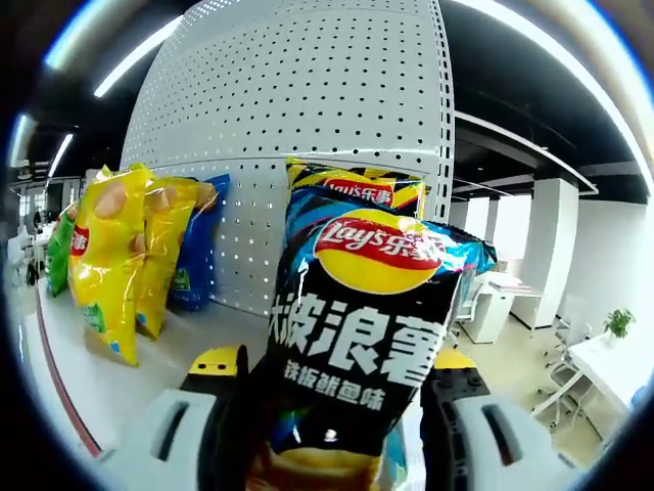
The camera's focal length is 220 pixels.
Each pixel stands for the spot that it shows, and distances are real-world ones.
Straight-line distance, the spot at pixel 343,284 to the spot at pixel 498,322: 303.1 centimetres.
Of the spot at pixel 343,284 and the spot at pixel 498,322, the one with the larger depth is the spot at pixel 498,322.
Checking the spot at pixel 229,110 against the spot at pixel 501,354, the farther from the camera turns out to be the spot at pixel 501,354.
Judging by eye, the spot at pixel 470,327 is 228.3 centimetres from the camera.
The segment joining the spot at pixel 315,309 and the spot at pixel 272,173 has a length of 22.6 centimetres.
